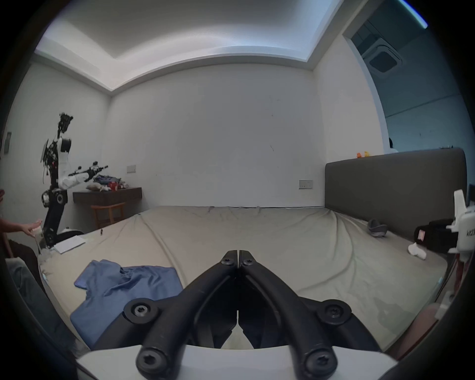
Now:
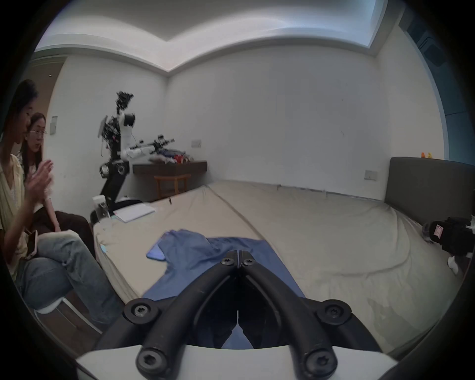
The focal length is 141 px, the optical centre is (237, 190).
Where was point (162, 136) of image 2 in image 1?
[96, 163]
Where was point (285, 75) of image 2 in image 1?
[217, 96]
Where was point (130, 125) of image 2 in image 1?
[67, 150]
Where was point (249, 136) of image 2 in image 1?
[179, 159]
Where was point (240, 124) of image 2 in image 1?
[171, 148]
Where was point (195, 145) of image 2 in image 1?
[130, 171]
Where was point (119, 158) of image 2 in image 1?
[57, 186]
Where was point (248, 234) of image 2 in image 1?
[161, 262]
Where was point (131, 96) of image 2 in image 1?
[71, 118]
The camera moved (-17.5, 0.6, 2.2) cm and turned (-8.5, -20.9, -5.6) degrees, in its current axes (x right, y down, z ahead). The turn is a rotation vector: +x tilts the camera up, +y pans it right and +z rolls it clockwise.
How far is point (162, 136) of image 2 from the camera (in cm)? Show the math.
In image 1: (96, 163)
Lens distortion: too large to triangulate
Depth by eye ≈ 129.4 cm
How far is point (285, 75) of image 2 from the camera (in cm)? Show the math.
In image 1: (217, 96)
Lens distortion: too large to triangulate
Depth by eye ≈ 120.3 cm
